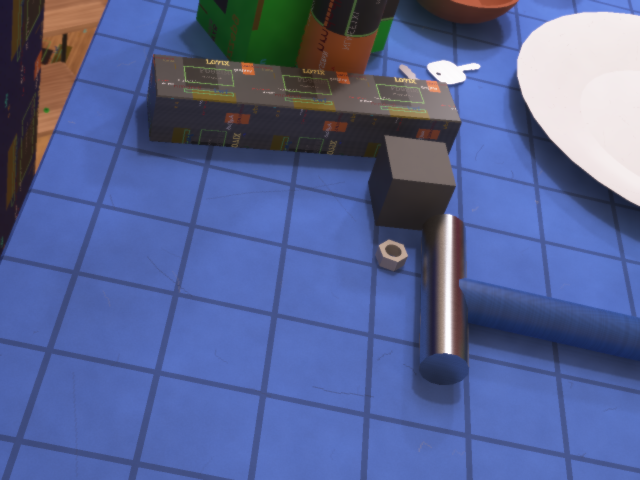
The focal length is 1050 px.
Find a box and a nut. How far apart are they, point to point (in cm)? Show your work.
Box: at (292, 107), depth ~ 65.7 cm
Nut: at (391, 250), depth ~ 63.5 cm
Offset across the image ~ 10.8 cm
Depth offset = 65.7 - 63.5 = 2.2 cm
Distance = sqrt(offset across the image**2 + depth offset**2) = sqrt(10.8**2 + 2.2**2) = 11.0 cm
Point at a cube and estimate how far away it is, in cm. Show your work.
Pixel: (410, 182)
Edge pixels: (406, 228), (417, 139)
Apparent span = sqrt((417 - 406)**2 + (228 - 139)**2) = 90 px
Physical span ~ 5.6 cm
Distance from the camera = focal length * physical span / apparent span = 1050 * 5.6 / 90 = 65.3 cm
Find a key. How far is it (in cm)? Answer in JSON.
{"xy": [449, 72], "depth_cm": 78.7}
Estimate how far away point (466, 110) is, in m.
0.763
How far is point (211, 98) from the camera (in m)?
0.644
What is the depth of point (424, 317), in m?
0.582
